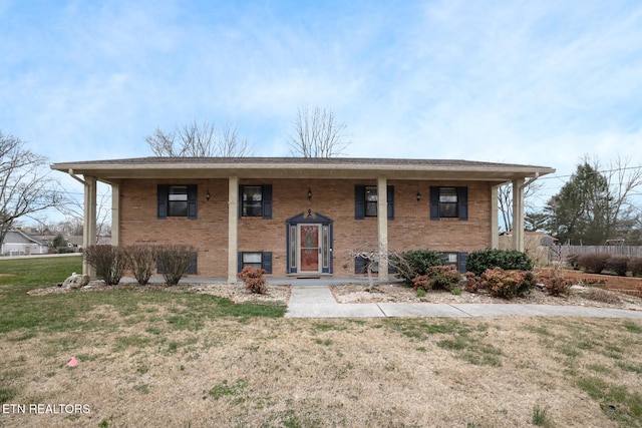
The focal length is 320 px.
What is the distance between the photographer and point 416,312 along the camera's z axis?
633 cm

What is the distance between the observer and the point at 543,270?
9.66 m

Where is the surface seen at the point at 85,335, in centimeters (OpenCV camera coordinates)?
(-348, 180, 467)

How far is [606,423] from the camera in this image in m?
2.70

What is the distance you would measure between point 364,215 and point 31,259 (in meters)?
30.6

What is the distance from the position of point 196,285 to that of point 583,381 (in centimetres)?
869

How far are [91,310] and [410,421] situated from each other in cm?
617

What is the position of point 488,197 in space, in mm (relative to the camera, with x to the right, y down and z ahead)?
(6022, -579, 11375)

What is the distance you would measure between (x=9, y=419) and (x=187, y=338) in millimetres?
2048

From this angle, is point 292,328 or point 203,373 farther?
point 292,328

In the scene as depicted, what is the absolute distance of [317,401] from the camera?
9.62 ft

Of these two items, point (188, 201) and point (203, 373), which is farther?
point (188, 201)

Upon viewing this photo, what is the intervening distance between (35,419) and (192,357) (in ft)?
4.89

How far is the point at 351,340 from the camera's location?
454 centimetres

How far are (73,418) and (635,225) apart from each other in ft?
121

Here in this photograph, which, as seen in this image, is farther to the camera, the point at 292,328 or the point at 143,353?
the point at 292,328

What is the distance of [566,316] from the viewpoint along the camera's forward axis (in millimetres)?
6195

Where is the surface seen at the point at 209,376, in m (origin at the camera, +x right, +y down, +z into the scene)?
(-1.20, 1.75, 3.40)

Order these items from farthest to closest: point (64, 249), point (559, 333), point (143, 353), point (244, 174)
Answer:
point (64, 249), point (244, 174), point (559, 333), point (143, 353)

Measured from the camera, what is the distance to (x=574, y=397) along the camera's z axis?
10.1 ft

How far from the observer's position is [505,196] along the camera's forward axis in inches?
1113

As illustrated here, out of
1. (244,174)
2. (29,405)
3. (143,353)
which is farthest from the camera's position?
(244,174)

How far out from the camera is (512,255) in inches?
359
